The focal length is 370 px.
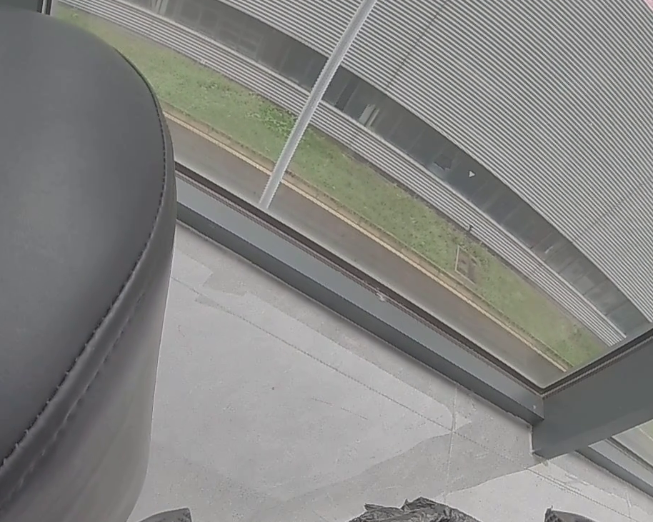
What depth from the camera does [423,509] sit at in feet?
0.988

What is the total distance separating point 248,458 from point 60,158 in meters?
0.475

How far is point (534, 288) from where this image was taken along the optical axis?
0.661 metres

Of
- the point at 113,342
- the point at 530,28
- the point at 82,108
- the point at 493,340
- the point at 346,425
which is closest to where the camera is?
the point at 113,342

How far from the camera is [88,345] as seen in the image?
0.305ft

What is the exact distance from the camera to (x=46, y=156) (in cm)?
11.0

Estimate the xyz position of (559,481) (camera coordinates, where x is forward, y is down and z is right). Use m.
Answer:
(0.686, 0.520, 0.567)

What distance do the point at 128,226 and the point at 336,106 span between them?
53.0 centimetres

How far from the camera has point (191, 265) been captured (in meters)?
0.633

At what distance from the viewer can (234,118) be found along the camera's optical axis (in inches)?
24.97

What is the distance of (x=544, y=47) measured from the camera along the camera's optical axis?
17.66 inches

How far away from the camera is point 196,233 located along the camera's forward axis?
682mm

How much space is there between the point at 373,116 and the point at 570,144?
0.318 meters

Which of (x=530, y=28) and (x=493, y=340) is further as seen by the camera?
(x=493, y=340)

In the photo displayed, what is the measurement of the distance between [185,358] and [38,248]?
476 millimetres

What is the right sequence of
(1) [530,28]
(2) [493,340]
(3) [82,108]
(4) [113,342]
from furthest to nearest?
1. (2) [493,340]
2. (1) [530,28]
3. (3) [82,108]
4. (4) [113,342]

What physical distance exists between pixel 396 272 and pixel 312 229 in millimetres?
185

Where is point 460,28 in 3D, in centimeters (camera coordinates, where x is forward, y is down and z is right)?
(47.3, -33.6, 17.8)

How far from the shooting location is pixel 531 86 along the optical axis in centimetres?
48.7

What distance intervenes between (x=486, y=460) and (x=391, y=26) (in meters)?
0.795

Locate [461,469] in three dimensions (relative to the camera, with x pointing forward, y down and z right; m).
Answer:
(0.602, 0.393, 0.256)

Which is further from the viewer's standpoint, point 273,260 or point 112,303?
point 273,260
